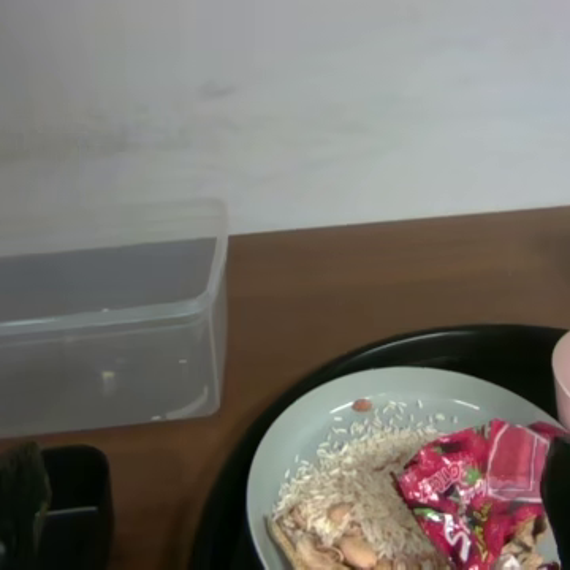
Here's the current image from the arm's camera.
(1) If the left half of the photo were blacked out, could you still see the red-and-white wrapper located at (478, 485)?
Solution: yes
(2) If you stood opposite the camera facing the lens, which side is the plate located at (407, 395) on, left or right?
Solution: left
